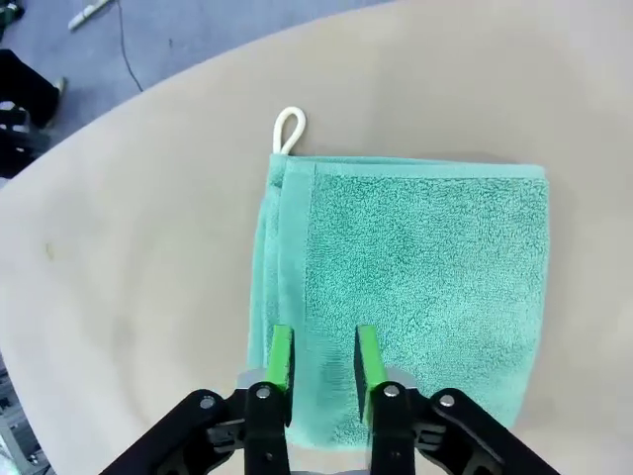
(1) How far is the spot at [56, 332] from where the picture was taken?
Solution: Approx. 33.4 centimetres.
(2) Depth of the spot at [419, 159] from the viewer?
Solution: Approx. 20.2 centimetres.
(3) Along the viewing direction, how far away is the spot at [313, 134]?
Solution: Approx. 22.2 centimetres.
(4) What's the distance to the spot at [606, 105] from the camera position?
Solution: Approx. 16.5 centimetres.
(5) How far off is the spot at [56, 149] from the spot at [56, 332]?
Solution: Approx. 20.8 centimetres.
